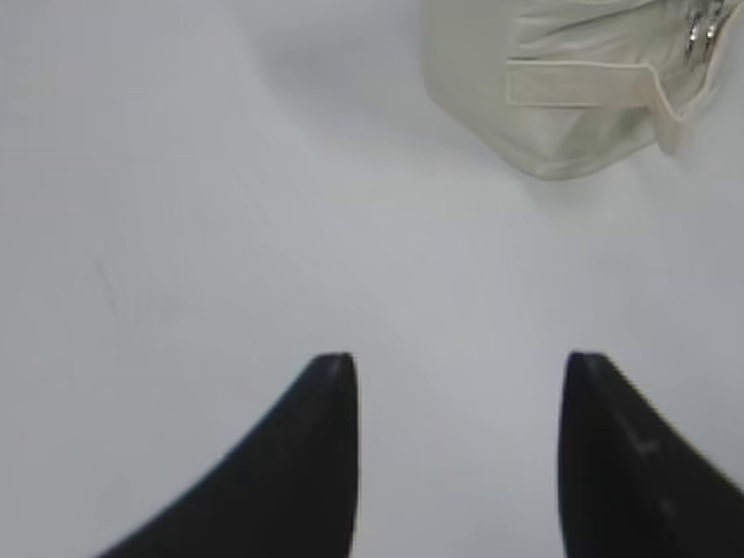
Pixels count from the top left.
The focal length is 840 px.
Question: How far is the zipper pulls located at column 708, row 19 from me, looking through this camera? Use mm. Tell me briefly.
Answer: Close to 450 mm.

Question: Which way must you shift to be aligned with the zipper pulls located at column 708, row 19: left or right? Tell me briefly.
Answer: The zipper pulls located at column 708, row 19? right.

